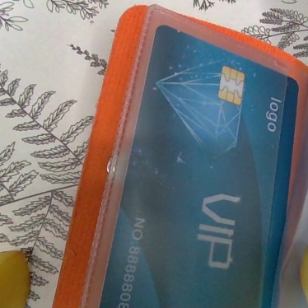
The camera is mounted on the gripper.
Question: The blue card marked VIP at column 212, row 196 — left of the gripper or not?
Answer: no

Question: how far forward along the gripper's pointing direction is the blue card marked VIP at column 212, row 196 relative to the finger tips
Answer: around 0.005 m

